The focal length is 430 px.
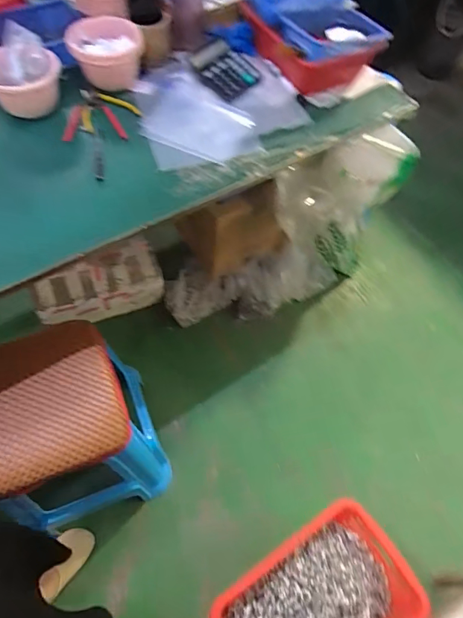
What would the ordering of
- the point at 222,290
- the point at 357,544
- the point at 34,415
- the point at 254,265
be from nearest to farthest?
the point at 34,415 < the point at 357,544 < the point at 254,265 < the point at 222,290

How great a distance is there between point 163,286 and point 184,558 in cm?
79.4

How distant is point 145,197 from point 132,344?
2.285ft

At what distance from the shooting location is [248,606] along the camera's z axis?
1026 mm

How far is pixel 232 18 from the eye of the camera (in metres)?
0.93

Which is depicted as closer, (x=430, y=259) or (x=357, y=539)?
(x=357, y=539)

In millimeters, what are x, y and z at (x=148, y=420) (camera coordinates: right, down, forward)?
(-231, 308, 1179)

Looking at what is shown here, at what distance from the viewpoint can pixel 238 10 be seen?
0.90 m

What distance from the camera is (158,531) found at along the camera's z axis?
3.786ft

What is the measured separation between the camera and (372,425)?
130.2cm

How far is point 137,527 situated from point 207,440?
0.30m

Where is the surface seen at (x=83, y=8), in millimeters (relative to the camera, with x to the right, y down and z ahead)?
(-305, -620, 879)

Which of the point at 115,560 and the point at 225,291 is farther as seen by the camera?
the point at 225,291

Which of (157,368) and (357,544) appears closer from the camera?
(357,544)

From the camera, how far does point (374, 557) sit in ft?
3.60

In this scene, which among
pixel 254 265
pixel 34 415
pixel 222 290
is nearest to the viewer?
pixel 34 415

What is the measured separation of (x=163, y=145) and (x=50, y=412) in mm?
566

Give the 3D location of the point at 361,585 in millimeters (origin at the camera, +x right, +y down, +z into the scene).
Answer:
(322, 683, 1054)

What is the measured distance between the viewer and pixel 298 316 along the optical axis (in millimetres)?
1467

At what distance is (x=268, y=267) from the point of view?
1.35 metres

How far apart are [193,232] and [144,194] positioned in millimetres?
532

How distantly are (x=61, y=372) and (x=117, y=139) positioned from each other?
48.0 cm

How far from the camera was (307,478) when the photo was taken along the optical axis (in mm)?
1325
